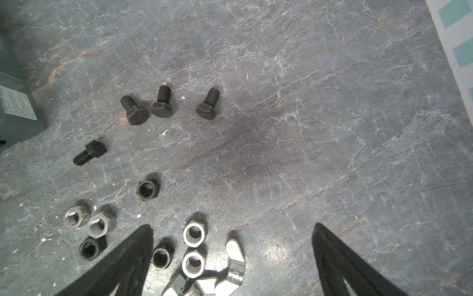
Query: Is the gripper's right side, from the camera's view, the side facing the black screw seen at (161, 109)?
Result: no
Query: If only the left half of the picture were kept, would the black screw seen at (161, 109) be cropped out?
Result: no
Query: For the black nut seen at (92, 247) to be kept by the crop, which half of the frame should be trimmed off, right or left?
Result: right
